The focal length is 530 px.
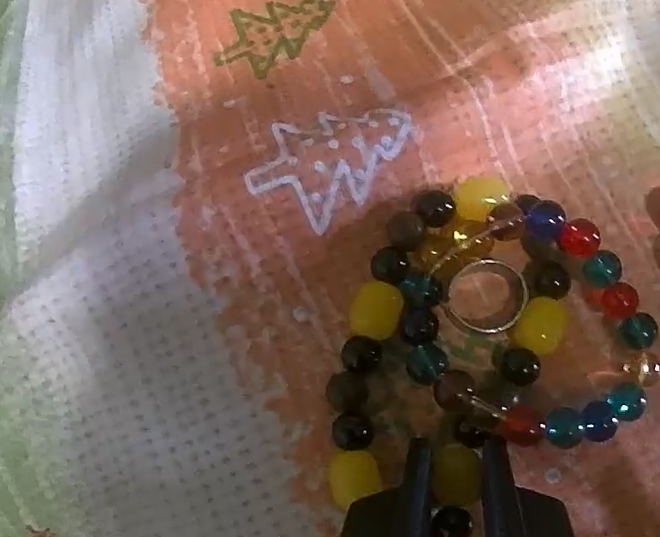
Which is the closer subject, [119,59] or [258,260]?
[258,260]

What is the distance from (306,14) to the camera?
0.525 ft

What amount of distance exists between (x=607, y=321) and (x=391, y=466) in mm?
64

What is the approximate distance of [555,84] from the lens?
0.128 metres

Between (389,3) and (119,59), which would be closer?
(389,3)

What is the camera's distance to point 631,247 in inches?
4.67

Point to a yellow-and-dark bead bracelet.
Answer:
[374,312]

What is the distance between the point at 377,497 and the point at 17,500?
0.388 feet

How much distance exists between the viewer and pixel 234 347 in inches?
5.12

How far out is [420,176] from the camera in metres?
0.130

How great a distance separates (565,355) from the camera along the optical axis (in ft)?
0.380

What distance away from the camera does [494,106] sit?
0.421ft

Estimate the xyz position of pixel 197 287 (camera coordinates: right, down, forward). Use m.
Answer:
(-0.035, 0.004, 0.133)

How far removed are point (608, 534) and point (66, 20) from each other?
0.264 metres

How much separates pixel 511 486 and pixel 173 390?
0.086m

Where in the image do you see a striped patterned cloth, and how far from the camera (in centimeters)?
(44, 243), 15.2 centimeters

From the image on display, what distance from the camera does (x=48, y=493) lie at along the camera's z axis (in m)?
0.129

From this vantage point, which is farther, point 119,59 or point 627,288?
point 119,59

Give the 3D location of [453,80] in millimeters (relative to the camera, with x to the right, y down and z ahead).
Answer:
(30, -51, 131)
